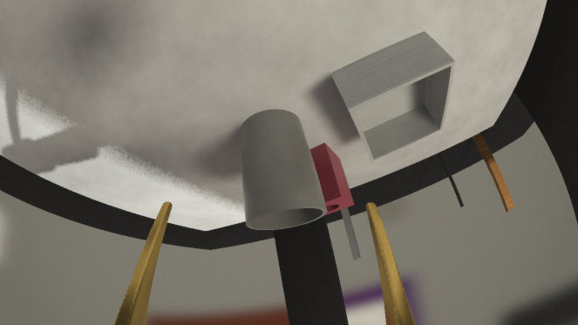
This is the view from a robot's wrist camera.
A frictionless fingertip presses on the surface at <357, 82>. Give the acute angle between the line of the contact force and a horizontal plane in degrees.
0

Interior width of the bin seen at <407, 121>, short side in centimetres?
8.0

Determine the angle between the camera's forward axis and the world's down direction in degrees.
62

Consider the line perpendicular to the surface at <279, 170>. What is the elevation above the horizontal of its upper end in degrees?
1

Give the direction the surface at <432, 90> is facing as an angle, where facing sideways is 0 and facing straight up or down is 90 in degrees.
0

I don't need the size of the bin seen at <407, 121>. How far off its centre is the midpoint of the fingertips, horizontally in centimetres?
12.5

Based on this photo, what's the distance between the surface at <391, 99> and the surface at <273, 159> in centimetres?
12.9

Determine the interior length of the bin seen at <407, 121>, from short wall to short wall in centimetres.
9.3

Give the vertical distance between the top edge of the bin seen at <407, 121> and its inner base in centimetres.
3.5

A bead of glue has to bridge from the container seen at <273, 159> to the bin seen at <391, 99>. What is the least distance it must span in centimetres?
4.2

